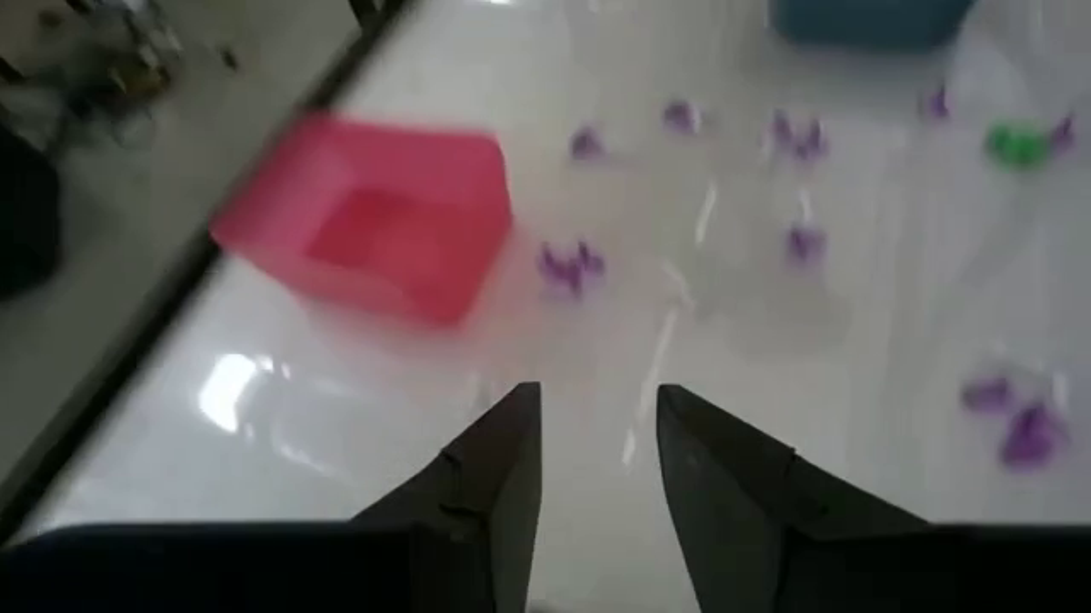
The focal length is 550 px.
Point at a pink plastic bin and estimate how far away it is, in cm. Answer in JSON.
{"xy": [369, 215], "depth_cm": 44.9}
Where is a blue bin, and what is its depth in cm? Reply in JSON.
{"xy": [865, 24], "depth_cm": 40.7}
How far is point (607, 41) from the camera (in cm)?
50.2
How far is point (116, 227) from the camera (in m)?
2.03
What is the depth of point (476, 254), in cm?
36.9
